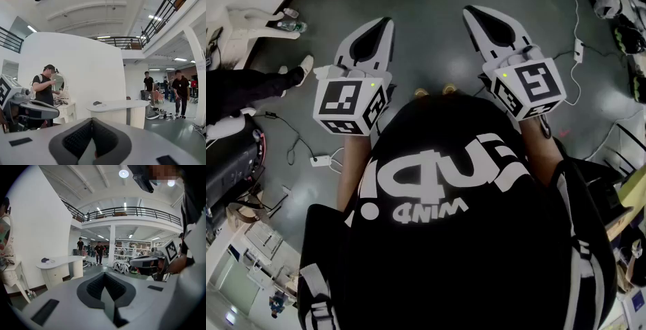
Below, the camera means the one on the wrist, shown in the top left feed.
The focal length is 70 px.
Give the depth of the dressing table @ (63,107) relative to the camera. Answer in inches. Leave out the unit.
44.1
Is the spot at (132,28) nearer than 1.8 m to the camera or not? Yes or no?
No
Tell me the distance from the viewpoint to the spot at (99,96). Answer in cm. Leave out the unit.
159.8
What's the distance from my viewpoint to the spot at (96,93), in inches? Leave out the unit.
63.1
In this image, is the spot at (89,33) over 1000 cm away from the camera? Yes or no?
No
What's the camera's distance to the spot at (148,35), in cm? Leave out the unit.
315.3
